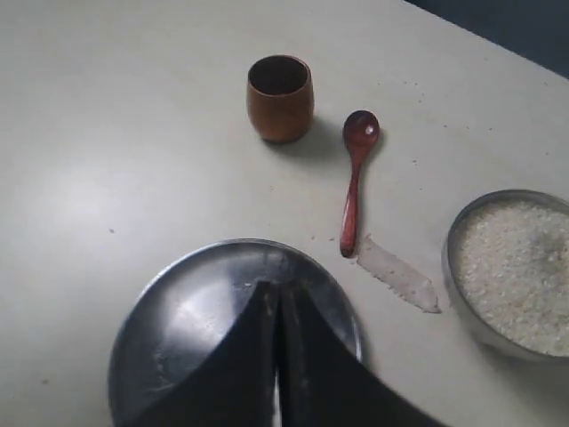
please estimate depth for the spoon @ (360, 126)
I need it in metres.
0.503
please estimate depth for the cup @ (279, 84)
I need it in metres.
0.497
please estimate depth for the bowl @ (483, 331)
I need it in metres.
0.329
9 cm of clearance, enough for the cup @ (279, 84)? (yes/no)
yes
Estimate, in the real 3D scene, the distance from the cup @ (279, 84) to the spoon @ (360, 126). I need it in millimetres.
104
